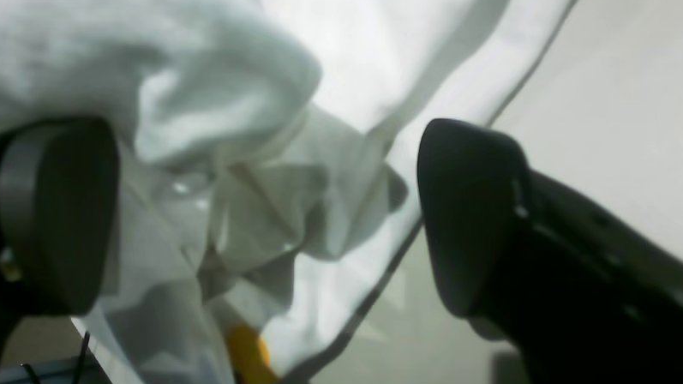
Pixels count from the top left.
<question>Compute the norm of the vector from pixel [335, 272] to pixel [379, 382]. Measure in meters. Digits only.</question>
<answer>0.057</answer>
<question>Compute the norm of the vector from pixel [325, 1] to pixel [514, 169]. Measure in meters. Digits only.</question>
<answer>0.112</answer>
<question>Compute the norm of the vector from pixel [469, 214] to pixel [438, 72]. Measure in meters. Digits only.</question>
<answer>0.078</answer>
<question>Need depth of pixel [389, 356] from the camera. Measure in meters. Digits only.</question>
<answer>0.168</answer>
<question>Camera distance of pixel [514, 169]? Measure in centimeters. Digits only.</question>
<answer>7.4</answer>
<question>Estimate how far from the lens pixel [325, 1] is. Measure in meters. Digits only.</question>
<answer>0.161</answer>
